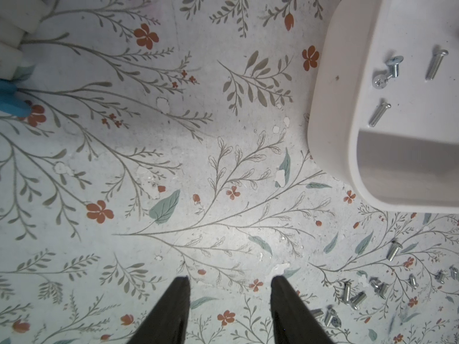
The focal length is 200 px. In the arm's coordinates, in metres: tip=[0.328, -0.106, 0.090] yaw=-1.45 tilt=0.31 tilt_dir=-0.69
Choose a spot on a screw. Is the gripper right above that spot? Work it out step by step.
Screw: at (442, 53)
Where the gripper would land: (213, 208)
Offset right in the picture ≈ 0.210 m
Offset up in the picture ≈ 0.128 m
Picture right, in the arm's axes = (cos(yaw), sin(yaw)) = (cos(-1.45), sin(-1.45)) = (0.121, -0.993)
Picture up, in the arm's axes = (-sin(yaw), cos(yaw)) = (0.993, 0.121)
Move = offset right × picture right + offset up × picture up = 0.210 × (0.121, -0.993) + 0.128 × (0.993, 0.121) = (0.153, -0.193) m
Target = tip + move = (0.328, -0.106) + (0.153, -0.193) = (0.481, -0.299) m
Length of the move = √(0.153² + (-0.193)²) = 0.246 m
Lined up (within 0.02 m)? 0.246 ≥ 0.02, so no
